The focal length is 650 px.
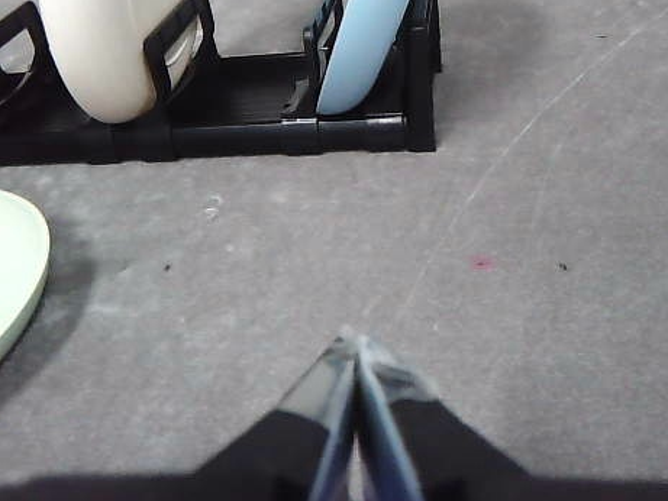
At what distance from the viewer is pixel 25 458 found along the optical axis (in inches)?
10.35

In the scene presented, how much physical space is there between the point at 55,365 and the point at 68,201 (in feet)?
0.447

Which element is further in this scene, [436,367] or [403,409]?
[436,367]

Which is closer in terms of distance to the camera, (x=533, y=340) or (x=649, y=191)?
(x=533, y=340)

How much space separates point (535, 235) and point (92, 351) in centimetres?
21.3

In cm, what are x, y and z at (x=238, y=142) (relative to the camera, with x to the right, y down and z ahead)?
(-6.0, -6.8, 40.9)

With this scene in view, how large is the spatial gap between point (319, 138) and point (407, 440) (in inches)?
12.71

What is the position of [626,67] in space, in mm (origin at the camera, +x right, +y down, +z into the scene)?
(194, -121, 423)

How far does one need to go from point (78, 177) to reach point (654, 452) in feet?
1.173

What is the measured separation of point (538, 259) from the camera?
0.984 ft

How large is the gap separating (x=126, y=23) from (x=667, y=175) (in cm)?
30.0

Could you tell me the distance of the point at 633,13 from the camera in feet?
1.580

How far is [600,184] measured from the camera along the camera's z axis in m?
0.334

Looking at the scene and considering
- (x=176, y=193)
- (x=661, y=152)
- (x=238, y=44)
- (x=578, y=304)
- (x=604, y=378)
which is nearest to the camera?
(x=604, y=378)

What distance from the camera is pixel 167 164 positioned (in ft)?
1.380

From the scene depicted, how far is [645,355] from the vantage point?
25.1 cm

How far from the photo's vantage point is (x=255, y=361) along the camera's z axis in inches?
11.08

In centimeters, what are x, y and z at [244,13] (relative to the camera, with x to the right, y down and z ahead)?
(-8.5, -22.5, 61.6)

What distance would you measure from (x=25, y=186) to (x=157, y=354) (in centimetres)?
19.8

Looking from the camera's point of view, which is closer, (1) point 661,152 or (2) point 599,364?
(2) point 599,364

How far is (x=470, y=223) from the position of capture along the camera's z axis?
12.89 inches

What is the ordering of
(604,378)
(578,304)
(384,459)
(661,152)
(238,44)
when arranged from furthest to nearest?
1. (238,44)
2. (661,152)
3. (578,304)
4. (604,378)
5. (384,459)

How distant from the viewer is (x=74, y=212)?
1.289 ft
